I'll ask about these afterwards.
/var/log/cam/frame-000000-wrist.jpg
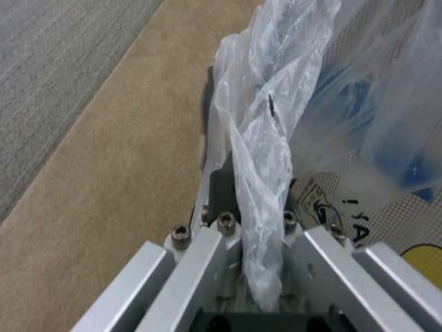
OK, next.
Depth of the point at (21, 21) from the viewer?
Around 676 mm.
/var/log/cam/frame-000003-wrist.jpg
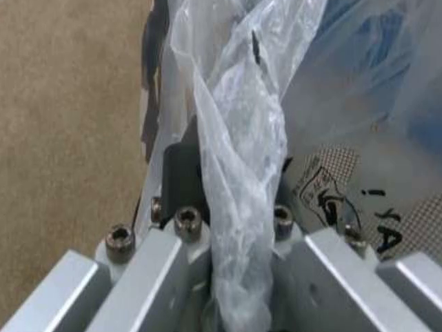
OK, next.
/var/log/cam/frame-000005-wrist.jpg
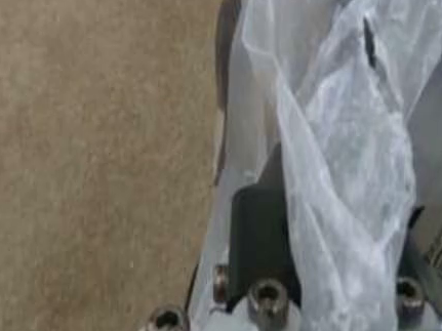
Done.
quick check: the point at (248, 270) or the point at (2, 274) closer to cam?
The point at (248, 270).
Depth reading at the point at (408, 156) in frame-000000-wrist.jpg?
Around 191 mm.
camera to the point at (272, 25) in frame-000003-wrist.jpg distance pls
Around 113 mm.
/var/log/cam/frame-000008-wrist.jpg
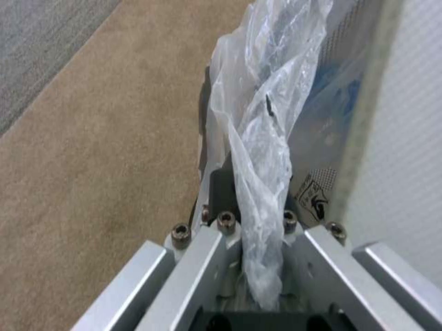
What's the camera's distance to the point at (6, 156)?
Around 431 mm.
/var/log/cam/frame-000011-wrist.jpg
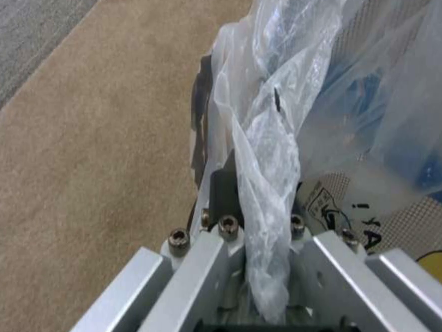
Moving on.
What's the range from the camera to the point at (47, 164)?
Around 406 mm.
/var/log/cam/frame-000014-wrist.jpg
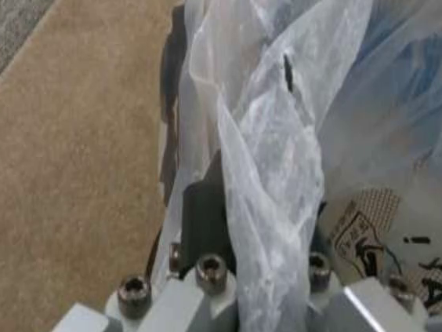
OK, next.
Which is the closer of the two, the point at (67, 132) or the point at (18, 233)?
The point at (18, 233).
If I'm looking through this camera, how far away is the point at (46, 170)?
Around 397 mm.
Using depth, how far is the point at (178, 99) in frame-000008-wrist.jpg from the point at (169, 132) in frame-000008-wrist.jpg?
Around 78 mm.
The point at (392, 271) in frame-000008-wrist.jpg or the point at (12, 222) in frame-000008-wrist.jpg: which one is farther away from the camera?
The point at (12, 222) in frame-000008-wrist.jpg.
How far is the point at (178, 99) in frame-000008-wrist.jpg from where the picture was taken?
Around 529 mm.
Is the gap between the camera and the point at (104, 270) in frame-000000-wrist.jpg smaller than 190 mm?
No.
